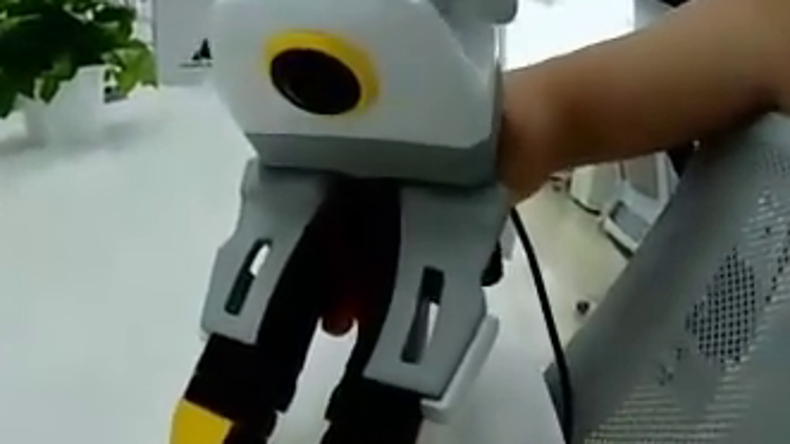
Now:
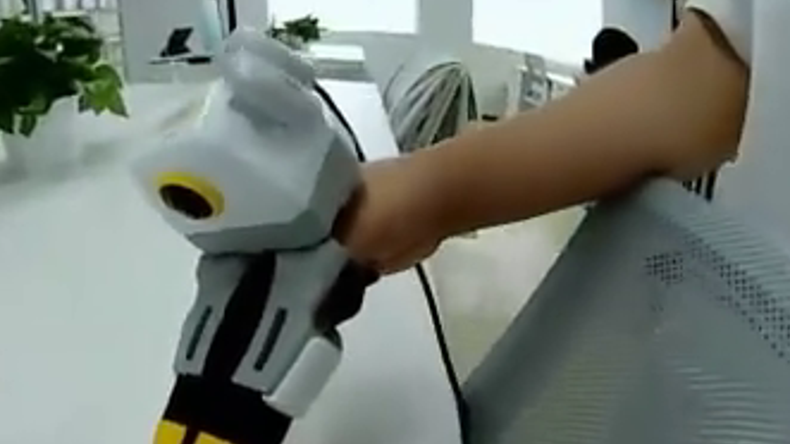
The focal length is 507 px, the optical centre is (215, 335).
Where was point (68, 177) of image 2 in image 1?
[87, 149]
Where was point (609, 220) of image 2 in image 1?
[719, 163]
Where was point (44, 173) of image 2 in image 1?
[63, 144]
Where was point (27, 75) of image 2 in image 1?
[53, 38]
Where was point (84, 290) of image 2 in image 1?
[90, 239]
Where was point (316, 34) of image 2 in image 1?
hidden
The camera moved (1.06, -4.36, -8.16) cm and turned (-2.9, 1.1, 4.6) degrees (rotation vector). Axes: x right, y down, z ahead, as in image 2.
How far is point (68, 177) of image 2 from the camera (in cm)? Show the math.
Same point in image 1: (87, 149)
Lens distortion: too large to triangulate
Depth by eye ≈ 78.6 cm
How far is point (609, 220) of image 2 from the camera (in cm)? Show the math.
Same point in image 1: (719, 163)
Lens distortion: too large to triangulate
Depth by eye ≈ 21.7 cm
